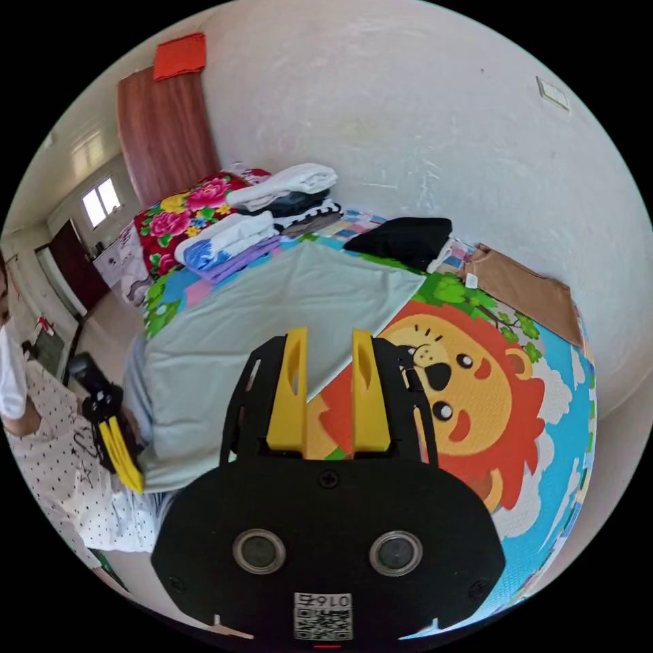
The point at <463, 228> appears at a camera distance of 681 mm.
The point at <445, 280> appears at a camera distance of 525 mm.
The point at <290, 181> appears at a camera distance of 633 mm.
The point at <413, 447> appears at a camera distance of 57 mm.
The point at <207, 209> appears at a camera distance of 915 mm.
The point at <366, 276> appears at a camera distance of 544 mm.
